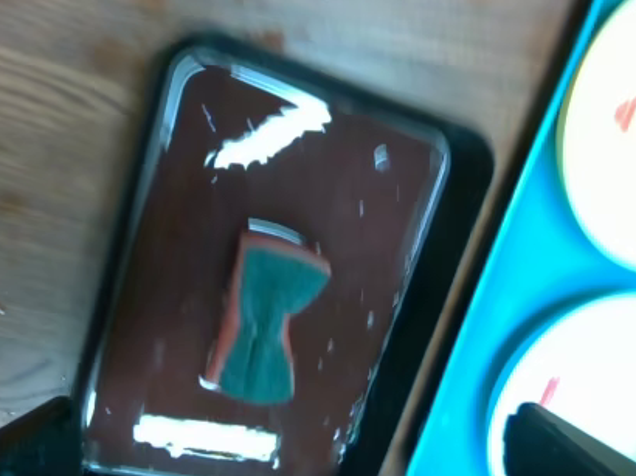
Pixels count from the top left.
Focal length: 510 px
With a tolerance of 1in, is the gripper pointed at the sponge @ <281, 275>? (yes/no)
no
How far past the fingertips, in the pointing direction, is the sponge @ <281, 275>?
0.176m
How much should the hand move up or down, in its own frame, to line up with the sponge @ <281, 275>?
0.067m down
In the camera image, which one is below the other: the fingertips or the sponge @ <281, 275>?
the fingertips
